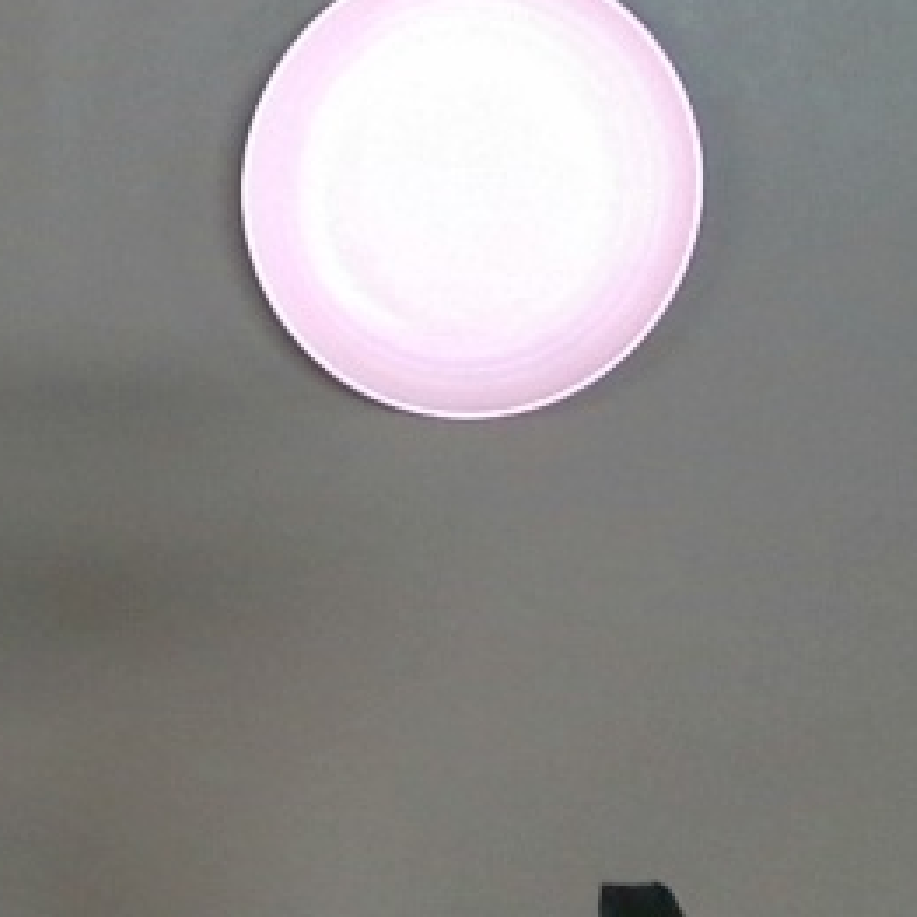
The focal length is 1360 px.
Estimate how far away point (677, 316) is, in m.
0.613
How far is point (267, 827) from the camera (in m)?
0.664
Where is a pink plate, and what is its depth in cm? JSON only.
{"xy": [474, 152], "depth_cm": 59.6}
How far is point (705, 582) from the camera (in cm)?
63.7
